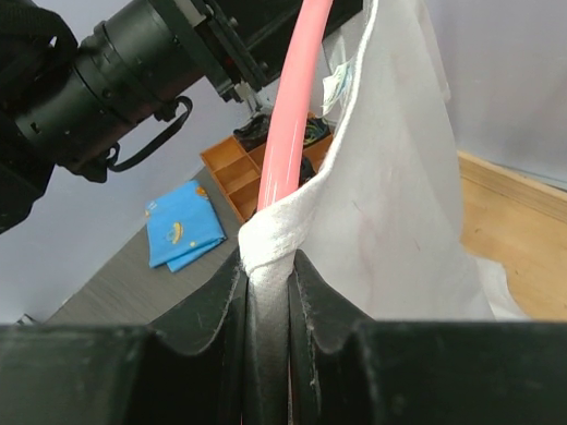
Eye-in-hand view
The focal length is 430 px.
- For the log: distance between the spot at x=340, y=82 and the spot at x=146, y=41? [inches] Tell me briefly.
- Taking depth into account, the spot at x=340, y=82 and the spot at x=146, y=41 are 4.2 inches apart.
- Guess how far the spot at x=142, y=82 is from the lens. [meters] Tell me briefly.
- Relative to the camera, the spot at x=142, y=82 sits at a depth of 0.240 meters.
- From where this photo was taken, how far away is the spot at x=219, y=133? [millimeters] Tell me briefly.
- In camera coordinates, the spot at x=219, y=133 has a depth of 1093 millimeters.
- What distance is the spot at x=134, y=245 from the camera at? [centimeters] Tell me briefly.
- The spot at x=134, y=245 has a depth from the camera of 90.6 centimeters.
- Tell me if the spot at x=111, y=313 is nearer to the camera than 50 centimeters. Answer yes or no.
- No.
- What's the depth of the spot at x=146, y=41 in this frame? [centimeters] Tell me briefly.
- Measured from the camera, the spot at x=146, y=41 is 22.9 centimeters away.
